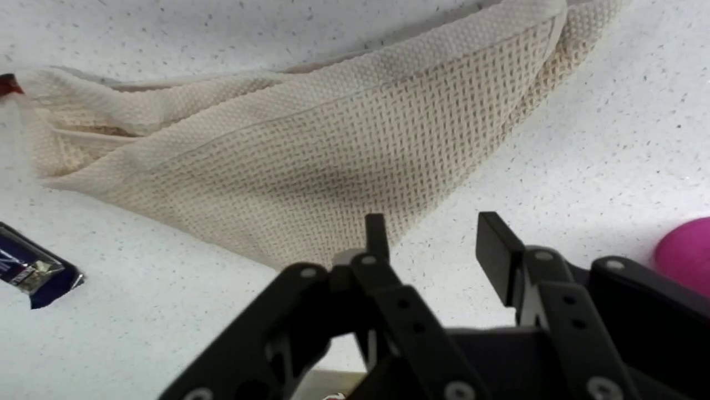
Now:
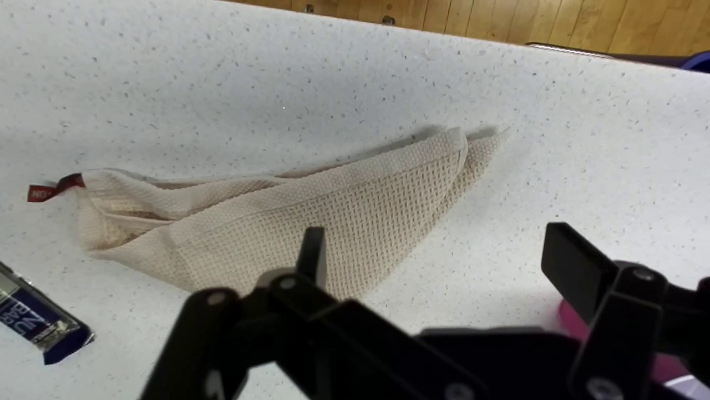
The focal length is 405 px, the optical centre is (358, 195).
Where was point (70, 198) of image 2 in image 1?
[13, 110]
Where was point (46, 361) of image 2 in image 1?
[33, 305]
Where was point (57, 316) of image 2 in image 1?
[36, 256]
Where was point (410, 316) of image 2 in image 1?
[459, 259]
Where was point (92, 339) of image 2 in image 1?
[81, 281]
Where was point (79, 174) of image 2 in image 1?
[11, 75]
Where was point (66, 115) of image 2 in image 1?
out of view
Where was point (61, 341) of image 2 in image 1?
[46, 283]
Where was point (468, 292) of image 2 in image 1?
[537, 230]
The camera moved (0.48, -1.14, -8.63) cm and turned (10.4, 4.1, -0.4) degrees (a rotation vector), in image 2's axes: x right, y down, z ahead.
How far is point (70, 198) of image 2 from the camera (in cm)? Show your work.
Same point in image 1: (13, 110)
Lens distortion: small
Corrected for the turn = (13, 110) rotated by (-10.4, -4.1, 0.4) degrees = (-31, 179)
Disparity in x = -31 - 70 = -101 px
Pixels from centre = -31 - 358 = -389 px
Depth = (focal length * move right - pixels from centre * move ahead) / disparity = (405 * 0.48 - (-389) * (-8.63)) / (-101) = (194.4 - 3357.07) / (-101) = -3162.67 / (-101) = 31.3 cm
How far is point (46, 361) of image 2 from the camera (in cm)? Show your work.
Same point in image 1: (33, 305)
Lens distortion: small
Corrected for the turn = (33, 305) rotated by (-10.4, -4.1, 0.4) degrees = (-46, 397)
Disparity in x = -46 - 46 = -92 px
Pixels from centre = -46 - 358 = -404 px
Depth = (focal length * move right - pixels from centre * move ahead) / disparity = (405 * 0.48 - (-404) * (-8.63)) / (-92) = (194.4 - 3486.52) / (-92) = -3292.12 / (-92) = 35.8 cm
